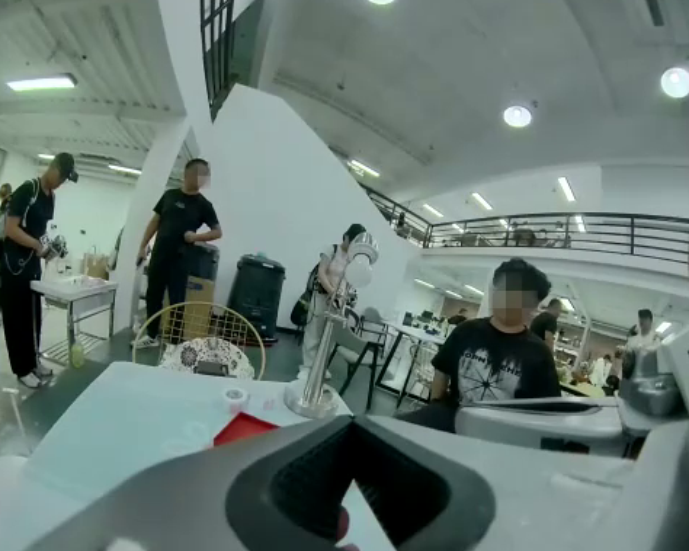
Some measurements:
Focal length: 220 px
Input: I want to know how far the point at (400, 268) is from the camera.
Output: approx. 4.087 metres
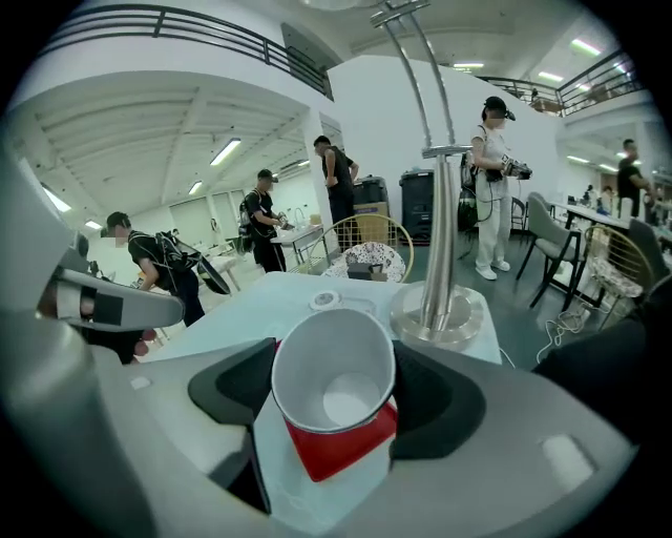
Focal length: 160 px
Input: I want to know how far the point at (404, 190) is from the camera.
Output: approx. 1.888 metres
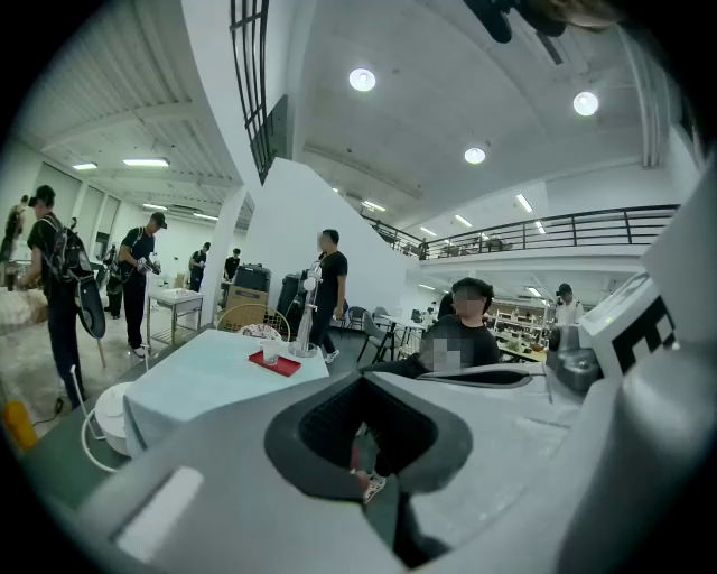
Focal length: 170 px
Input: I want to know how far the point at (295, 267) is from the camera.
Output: approx. 3.285 metres
